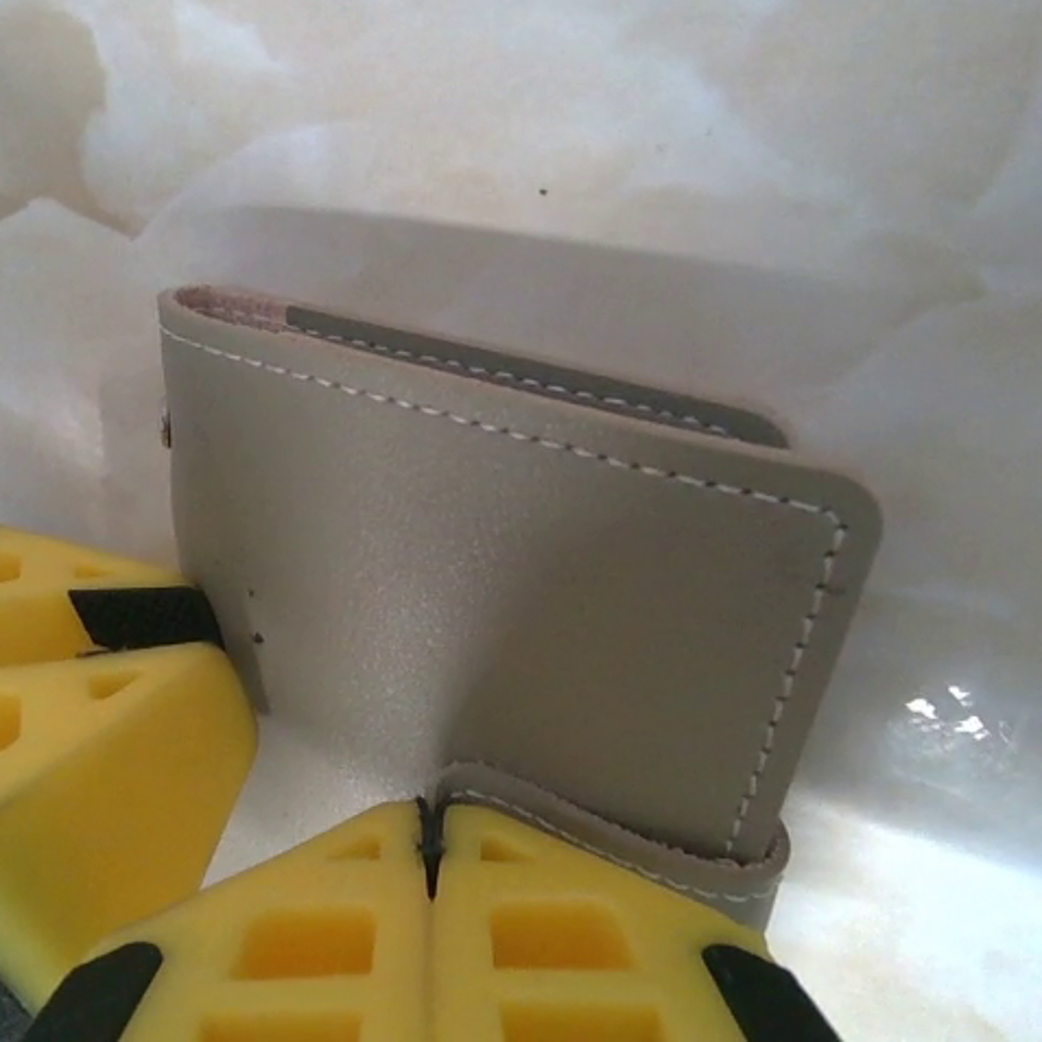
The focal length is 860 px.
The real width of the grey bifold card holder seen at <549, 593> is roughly 5.0 centimeters.
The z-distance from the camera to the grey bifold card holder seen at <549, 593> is 8.2 centimeters.
